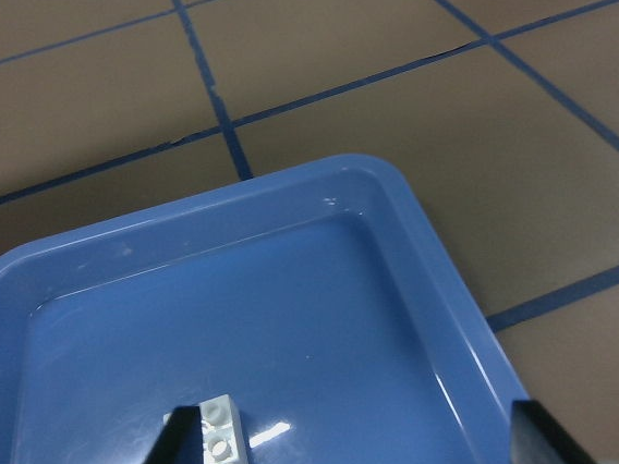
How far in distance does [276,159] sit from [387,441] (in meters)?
0.217

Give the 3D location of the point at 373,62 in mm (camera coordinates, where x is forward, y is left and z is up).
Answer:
(443, -56, 148)

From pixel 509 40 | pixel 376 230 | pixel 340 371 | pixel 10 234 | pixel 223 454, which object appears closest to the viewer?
pixel 223 454

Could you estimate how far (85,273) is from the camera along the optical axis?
0.317m

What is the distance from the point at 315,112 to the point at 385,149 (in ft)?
0.243

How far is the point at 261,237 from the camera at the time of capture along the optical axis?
0.328 m

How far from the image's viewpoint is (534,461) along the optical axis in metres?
0.128

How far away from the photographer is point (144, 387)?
273 mm

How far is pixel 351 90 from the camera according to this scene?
421 mm

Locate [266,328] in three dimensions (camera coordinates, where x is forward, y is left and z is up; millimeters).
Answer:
(285, 24, -54)

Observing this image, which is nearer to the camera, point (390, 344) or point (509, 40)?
point (390, 344)

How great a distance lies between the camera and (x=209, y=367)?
0.902ft

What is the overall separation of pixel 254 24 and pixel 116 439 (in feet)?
1.363

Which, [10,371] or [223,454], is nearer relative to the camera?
[223,454]

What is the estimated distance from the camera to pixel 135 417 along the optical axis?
26.3 centimetres

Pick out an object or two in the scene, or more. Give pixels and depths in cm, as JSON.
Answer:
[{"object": "tray", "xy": [292, 287], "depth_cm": 30.1}, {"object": "blocks", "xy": [218, 438], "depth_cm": 23.4}]

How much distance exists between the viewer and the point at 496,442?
0.213 meters

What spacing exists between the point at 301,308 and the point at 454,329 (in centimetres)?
9.0
